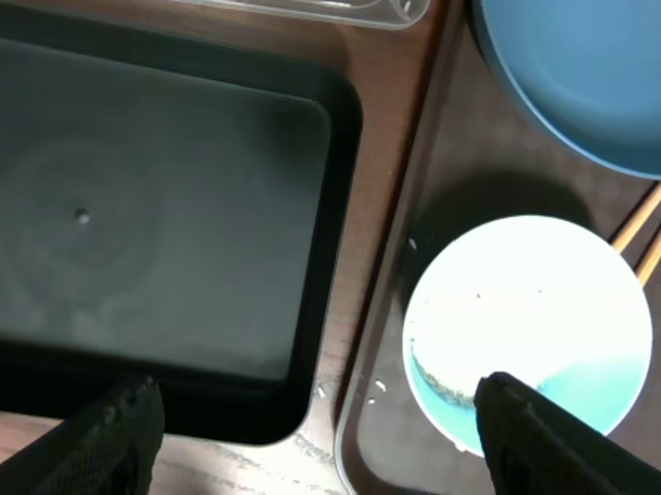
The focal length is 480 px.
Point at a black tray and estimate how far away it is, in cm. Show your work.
Location: (95, 174)
Opposite edges: (50, 416), (102, 23)
Span in pixels = √((102 - 50)² + (416 - 23)²) = 396 px
True span ≈ 19.6 cm
Distance from the camera = focal length × true span / span in pixels = 480 × 19.6 / 396 = 23.8 cm
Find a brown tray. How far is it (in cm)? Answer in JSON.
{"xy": [492, 170], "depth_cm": 27.7}
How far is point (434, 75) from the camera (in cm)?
26.8
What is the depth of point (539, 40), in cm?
27.1
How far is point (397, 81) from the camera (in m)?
0.270
